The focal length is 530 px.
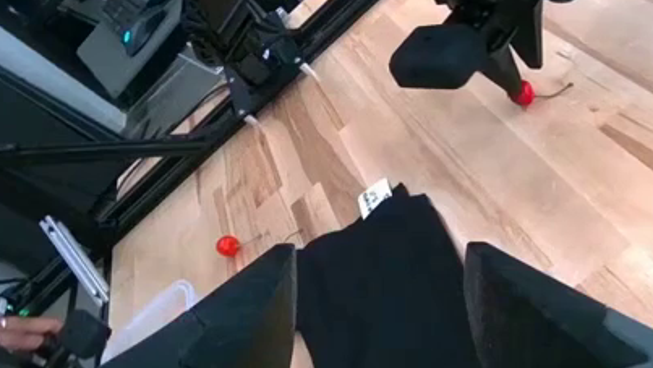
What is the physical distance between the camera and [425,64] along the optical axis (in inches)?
13.79

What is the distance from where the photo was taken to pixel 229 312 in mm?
75

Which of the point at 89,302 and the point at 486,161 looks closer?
the point at 486,161

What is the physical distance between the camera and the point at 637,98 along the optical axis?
1.275 ft

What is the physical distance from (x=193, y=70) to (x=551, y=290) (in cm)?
343.0

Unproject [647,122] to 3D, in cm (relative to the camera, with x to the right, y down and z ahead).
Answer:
(23.1, -4.4, 37.3)

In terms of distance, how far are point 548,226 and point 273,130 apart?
0.425m

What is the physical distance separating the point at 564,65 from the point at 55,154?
0.639 metres

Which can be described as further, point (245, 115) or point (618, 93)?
point (245, 115)

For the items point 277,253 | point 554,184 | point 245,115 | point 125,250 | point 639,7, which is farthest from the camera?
point 125,250

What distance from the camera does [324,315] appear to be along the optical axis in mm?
447

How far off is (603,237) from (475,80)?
0.218 metres

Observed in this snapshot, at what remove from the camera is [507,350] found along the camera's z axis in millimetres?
85

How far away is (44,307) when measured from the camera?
35.22 inches

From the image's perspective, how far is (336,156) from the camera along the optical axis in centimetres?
59.5

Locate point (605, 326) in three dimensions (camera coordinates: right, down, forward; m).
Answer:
(0.037, 0.019, 0.069)

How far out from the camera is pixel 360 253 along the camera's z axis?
1.520ft

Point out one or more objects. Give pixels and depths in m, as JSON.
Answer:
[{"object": "cherry", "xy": [522, 94], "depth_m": 0.445}]
